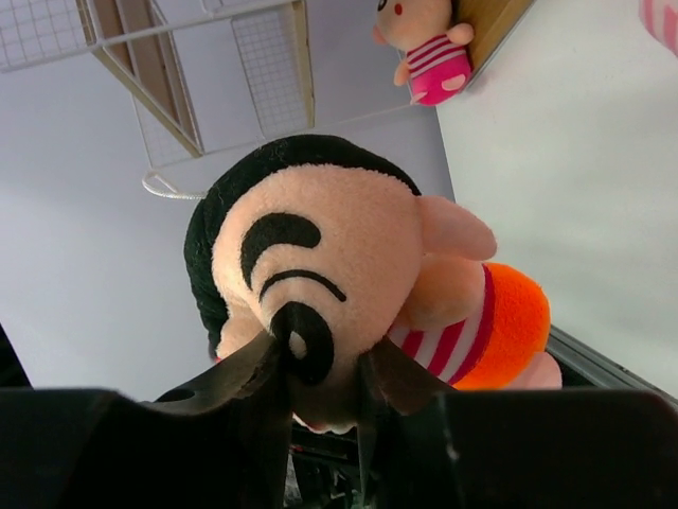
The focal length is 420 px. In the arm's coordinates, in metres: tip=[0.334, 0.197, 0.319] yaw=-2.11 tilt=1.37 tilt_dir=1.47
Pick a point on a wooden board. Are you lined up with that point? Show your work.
Wooden board: at (144, 64)
Going straight down, the gripper lands at: (431, 286)
Gap right in the image ≈ -0.307 m
Gap up in the image ≈ -0.192 m (as if seen from straight overhead; perspective puts the point's pixel above the landing spot)
Image right, in the arm's axes = (cos(yaw), sin(yaw)) = (cos(-2.11), sin(-2.11)) = (-0.513, -0.858)
Image up, in the arm's axes = (-sin(yaw), cos(yaw)) = (0.858, -0.513)
Move = gap right * image right + gap up * image up = -0.307 * (-0.513, -0.858) + (-0.192) * (0.858, -0.513) = (-0.007, 0.362) m
Goal = tip + move = (0.334, 0.197) + (-0.007, 0.362) = (0.327, 0.559) m
Length of the move = sqrt((-0.007)^2 + 0.362^2) = 0.362 m
Lined up (within 0.02 m)? 0.362 >= 0.02, so no
